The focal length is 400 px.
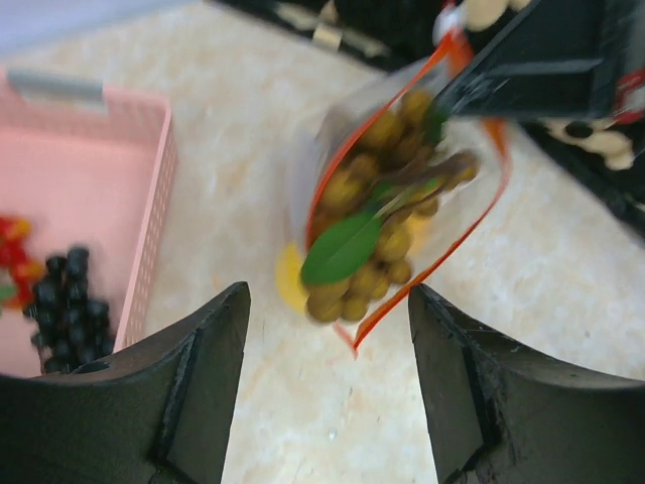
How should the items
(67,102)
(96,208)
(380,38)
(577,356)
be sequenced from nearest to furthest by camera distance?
(67,102)
(96,208)
(577,356)
(380,38)

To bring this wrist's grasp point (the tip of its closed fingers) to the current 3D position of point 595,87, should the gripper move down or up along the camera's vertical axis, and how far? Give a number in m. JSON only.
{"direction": "up", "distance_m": 0.088}

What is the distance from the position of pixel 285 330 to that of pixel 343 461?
0.440 ft

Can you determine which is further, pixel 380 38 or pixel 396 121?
pixel 380 38

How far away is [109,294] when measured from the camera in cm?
37.8

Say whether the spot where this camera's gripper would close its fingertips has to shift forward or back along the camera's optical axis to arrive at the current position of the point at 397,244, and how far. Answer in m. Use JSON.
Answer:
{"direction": "forward", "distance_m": 0.086}

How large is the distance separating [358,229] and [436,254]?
9.7 centimetres

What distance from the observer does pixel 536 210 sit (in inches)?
19.53

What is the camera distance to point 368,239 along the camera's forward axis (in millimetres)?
188

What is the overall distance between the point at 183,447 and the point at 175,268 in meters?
0.339

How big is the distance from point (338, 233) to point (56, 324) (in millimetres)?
285

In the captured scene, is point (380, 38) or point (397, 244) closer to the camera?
point (397, 244)

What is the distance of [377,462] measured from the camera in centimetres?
37.3

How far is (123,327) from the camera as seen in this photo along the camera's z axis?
0.981ft

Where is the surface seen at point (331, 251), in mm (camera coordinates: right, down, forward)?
(2, 4, 187)

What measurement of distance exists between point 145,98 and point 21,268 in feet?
0.628

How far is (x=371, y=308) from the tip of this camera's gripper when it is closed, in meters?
0.133

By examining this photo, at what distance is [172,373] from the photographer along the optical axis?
0.078m

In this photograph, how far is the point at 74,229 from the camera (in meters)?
0.392

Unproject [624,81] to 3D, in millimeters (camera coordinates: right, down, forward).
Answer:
(122, -66, 160)

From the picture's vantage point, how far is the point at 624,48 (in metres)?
0.157

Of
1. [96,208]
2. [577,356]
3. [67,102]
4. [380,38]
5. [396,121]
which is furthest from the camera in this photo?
[380,38]

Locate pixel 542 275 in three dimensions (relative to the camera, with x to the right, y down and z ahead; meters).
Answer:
(0.257, 0.040, 0.467)

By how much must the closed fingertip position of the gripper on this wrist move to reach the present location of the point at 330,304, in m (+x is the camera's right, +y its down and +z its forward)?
(0.000, 0.016, 0.073)

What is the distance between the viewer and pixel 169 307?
387 millimetres

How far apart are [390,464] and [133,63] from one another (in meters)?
0.527

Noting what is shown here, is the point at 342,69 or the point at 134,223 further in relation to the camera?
the point at 342,69
